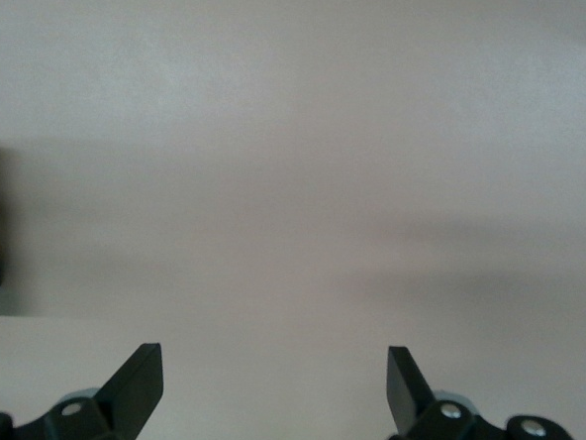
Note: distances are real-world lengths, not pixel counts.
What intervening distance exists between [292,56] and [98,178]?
1.023ft

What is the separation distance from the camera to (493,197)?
20.01 inches

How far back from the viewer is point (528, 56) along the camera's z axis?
46.8 centimetres

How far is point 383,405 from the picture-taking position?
0.58 meters

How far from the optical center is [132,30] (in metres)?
0.49

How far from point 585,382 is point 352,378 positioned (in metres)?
0.35

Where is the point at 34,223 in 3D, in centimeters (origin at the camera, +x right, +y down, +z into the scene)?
(-36.9, 0.5, 55.3)

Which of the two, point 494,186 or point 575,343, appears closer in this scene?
point 494,186

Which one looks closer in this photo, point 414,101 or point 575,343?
point 414,101

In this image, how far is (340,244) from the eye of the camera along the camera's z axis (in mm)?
534

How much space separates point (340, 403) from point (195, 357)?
0.23 m

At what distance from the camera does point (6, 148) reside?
20.94 inches

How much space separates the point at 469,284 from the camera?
53.6 centimetres

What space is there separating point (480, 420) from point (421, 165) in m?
0.44

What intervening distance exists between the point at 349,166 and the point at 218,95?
0.20 m

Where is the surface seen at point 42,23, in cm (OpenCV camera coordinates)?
(-32.2, -25.3, 49.4)

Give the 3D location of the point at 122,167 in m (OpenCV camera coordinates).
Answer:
(-0.234, -0.071, 0.529)

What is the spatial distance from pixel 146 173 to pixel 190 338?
9.85 inches

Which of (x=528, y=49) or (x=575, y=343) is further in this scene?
(x=575, y=343)

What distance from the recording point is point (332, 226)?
20.85 inches

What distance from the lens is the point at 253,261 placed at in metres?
0.55
